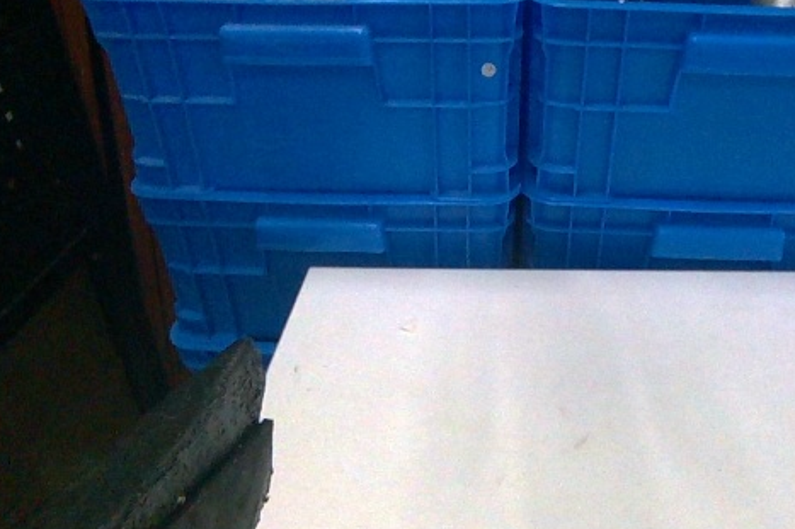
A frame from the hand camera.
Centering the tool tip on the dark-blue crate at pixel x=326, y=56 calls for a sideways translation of 0.119 m left.
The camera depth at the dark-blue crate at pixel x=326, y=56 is 0.465 m.
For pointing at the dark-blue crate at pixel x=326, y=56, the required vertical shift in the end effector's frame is down.
